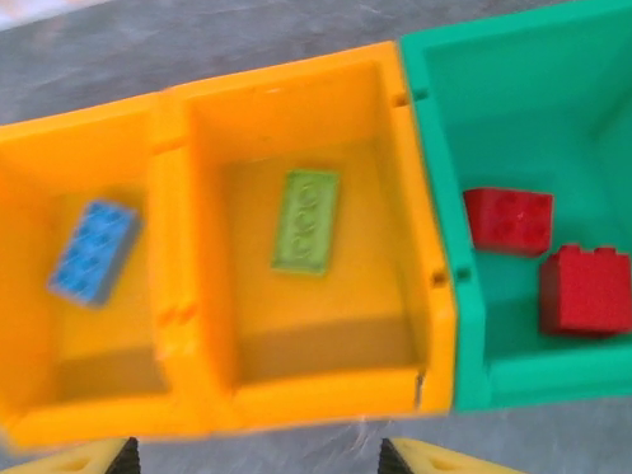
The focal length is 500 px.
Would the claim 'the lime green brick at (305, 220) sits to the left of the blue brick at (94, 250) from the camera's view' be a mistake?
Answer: Yes
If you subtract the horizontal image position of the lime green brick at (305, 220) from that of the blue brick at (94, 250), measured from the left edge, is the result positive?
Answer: No
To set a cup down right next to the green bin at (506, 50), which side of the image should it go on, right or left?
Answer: Right
